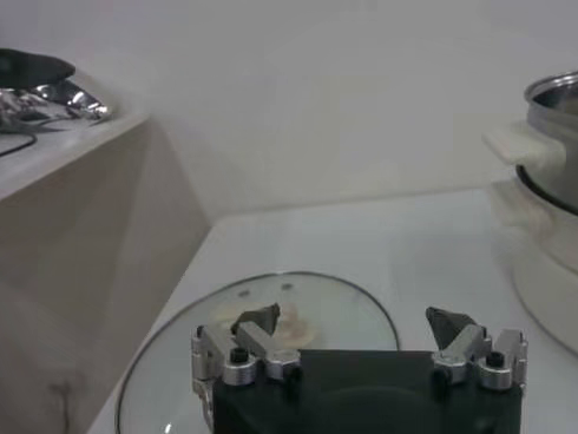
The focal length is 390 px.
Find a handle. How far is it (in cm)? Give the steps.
Pixel: (521, 146)
Endpoints: (482, 138), (564, 149)
Apparent span = √((564 - 482)² + (149 - 138)²) = 83 px
Actual span ≈ 7.0 cm
Depth = focal length × actual span / apparent span = 390 × 7.0 / 83 = 32.9 cm
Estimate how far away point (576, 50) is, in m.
0.578
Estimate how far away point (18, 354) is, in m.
0.904
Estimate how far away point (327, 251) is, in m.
0.566
